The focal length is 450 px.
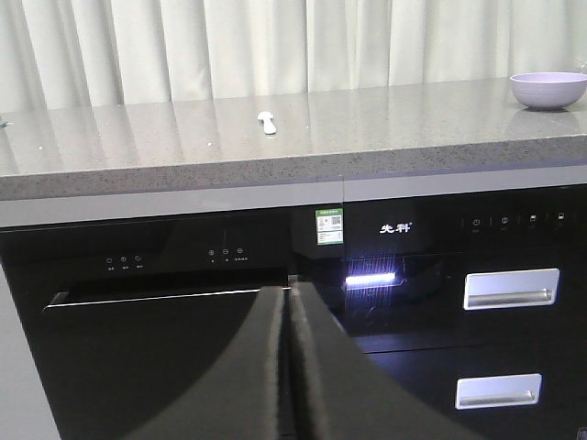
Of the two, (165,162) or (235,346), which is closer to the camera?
(235,346)

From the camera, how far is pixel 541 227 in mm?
770

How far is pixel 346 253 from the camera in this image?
0.783m

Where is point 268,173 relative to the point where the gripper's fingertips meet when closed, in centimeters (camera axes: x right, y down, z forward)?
(-2.3, -7.4, 59.6)

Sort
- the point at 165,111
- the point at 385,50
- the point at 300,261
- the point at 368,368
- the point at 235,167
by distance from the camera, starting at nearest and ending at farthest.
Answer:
the point at 368,368
the point at 235,167
the point at 300,261
the point at 165,111
the point at 385,50

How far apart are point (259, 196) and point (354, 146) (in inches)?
6.86

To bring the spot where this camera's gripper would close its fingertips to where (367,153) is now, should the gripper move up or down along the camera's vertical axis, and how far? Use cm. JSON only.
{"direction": "up", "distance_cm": 10.4}

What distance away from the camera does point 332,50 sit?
4.120 ft

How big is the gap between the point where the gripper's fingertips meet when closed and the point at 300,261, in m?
0.672

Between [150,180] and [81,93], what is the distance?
2.550 ft

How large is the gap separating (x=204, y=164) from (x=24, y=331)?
0.454m

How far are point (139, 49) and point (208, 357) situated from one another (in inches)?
33.43

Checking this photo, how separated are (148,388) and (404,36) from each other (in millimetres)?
1051

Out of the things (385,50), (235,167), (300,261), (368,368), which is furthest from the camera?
(385,50)

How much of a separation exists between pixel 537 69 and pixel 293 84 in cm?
67.8

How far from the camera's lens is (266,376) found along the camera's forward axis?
0.249 ft

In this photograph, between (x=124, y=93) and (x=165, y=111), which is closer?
(x=165, y=111)

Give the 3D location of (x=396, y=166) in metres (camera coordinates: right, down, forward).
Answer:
(0.178, -0.055, 0.712)

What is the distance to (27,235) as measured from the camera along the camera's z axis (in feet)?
2.467

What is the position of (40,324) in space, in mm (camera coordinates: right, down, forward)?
(-426, 216, 811)

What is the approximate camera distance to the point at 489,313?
0.833 m

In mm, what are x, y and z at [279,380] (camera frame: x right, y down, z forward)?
(-1, 31, 80)

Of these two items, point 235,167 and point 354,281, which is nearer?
point 235,167

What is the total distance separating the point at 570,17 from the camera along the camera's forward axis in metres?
1.237

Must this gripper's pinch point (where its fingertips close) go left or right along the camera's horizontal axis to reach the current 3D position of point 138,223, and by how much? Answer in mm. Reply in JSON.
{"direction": "left", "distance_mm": 238}

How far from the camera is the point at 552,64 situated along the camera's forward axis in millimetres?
1270

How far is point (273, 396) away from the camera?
2.77 inches
